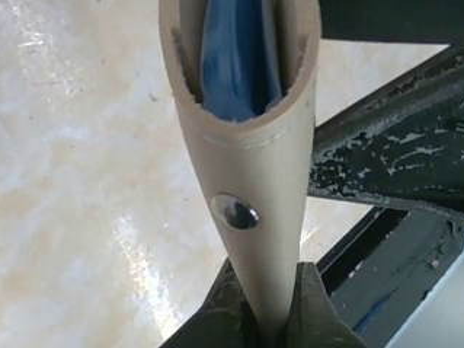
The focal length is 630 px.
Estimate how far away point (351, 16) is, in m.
0.168
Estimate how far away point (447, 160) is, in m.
0.124
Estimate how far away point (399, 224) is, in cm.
49.6
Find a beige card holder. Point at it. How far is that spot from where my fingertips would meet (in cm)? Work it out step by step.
Where the fingertips would meet: pixel (272, 278), depth ~ 14.9 cm
Beige card holder: pixel (250, 153), depth ~ 7.4 cm
Ahead = object depth - fingertip depth = 7.4 - 14.9 = -7.5 cm
Right of the fingertips ~ -0.2 cm
Down from the fingertips ~ -2.4 cm
Total distance = sqrt(ahead**2 + right**2 + down**2) = sqrt((-7.5)**2 + (-0.2)**2 + (-2.4)**2) = 7.9 cm
